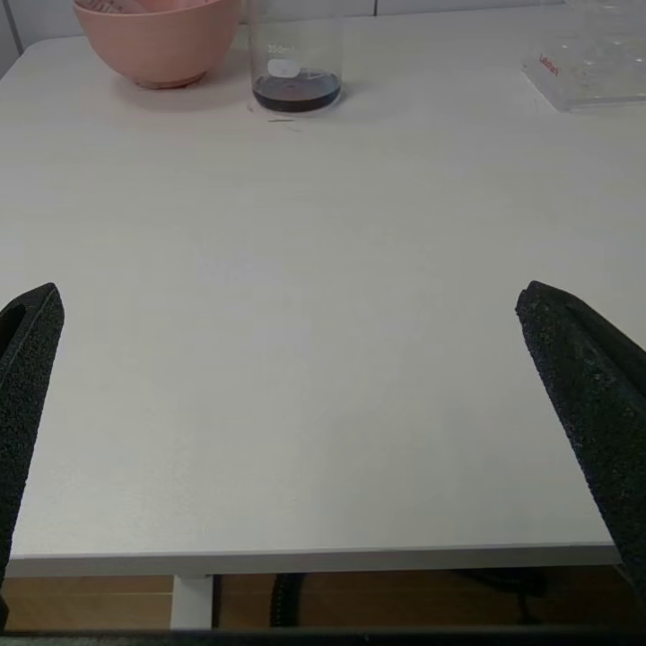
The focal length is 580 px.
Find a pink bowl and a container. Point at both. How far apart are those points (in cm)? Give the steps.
Pink bowl: at (164, 46), depth ≈ 46.6 cm
Container: at (303, 56), depth ≈ 44.6 cm
Difference in the image plane ≈ 11.2 cm
Depth difference = 46.6 - 44.6 = 2.0 cm
Straight-line distance = √(difference in the image plane² + depth difference²) = √(11.2² + 2.0²) = 11.4 cm
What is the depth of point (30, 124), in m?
0.487
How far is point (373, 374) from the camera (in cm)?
27.0
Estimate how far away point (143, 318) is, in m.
0.309
